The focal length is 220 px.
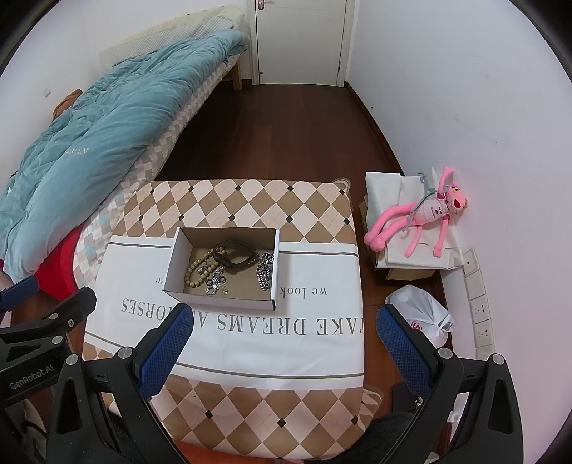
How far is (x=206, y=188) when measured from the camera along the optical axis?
49.5 cm

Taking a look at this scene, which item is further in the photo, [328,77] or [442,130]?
[328,77]

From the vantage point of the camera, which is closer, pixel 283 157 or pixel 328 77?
pixel 283 157

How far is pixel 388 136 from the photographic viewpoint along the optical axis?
1163mm

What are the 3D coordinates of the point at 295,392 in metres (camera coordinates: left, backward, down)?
(-0.018, -0.294, 0.239)

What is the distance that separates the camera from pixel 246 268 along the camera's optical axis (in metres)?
0.398

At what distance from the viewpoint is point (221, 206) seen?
468 mm

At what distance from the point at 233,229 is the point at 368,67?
1.729m

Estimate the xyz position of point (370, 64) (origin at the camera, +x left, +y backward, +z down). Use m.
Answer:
(-0.648, -1.147, -1.342)

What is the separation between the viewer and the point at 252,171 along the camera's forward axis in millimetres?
1143

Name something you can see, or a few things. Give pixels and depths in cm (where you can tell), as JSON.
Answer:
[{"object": "black bracelet", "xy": [236, 253]}, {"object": "pink plush toy", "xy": [424, 214], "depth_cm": 69.1}, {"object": "white plastic bag", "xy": [418, 314], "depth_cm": 63.1}]

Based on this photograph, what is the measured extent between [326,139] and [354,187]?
445mm

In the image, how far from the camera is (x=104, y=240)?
16.64 inches

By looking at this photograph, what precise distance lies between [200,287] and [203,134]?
133.2 centimetres

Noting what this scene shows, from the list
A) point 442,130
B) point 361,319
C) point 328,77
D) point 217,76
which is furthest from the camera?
point 328,77

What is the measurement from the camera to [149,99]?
0.516 m

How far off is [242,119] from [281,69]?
0.853m

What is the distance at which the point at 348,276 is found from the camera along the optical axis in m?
0.392
